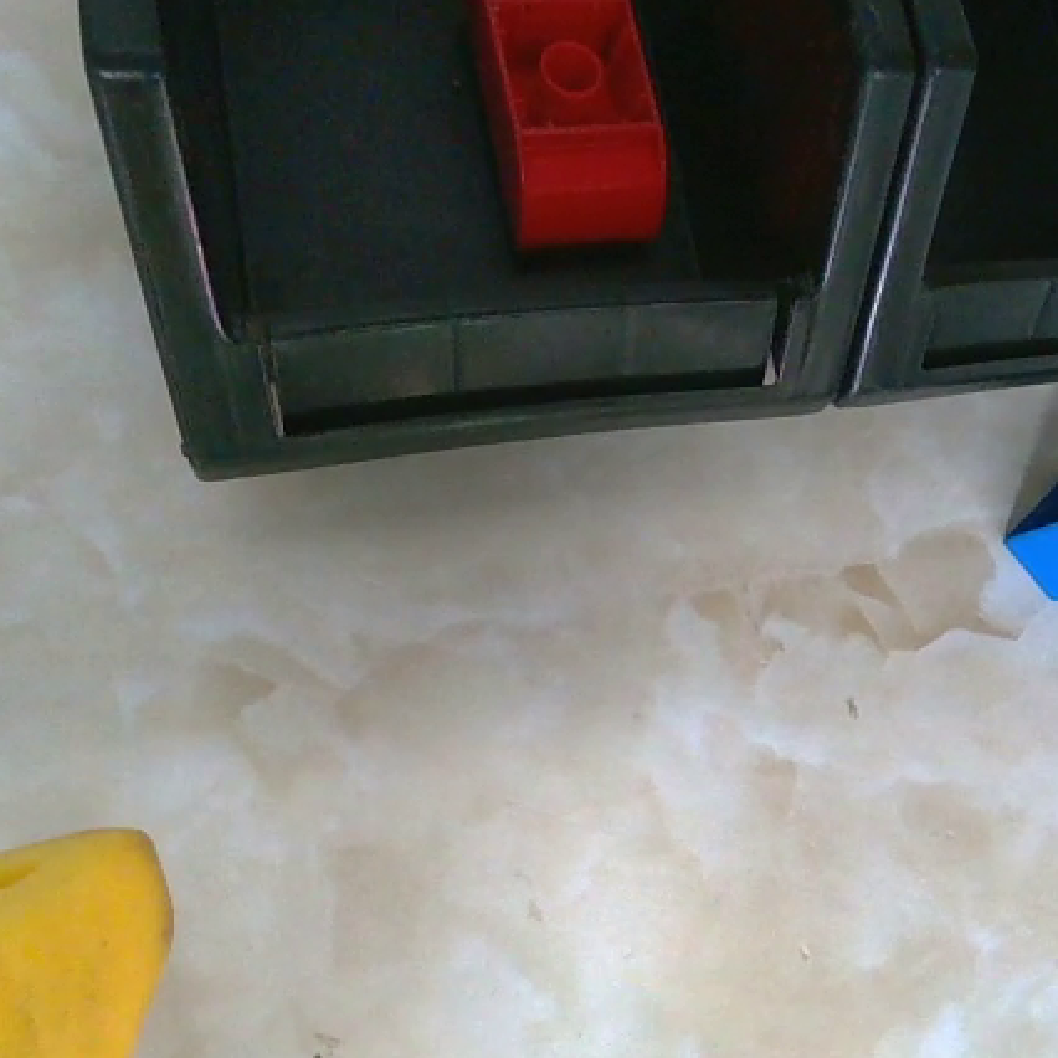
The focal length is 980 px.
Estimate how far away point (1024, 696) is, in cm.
22.6
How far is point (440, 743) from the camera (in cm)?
18.9
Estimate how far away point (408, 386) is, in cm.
16.6
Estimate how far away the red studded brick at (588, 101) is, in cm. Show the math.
True size ≈ 3.4 cm
Endpoints: (489, 118), (651, 91)
Size in the image = √((651 − 489)² + (118 − 91)²) = 164 px
Distance = focal length × true size / size in the image = 980 × 3.4 / 164 = 20.3 cm
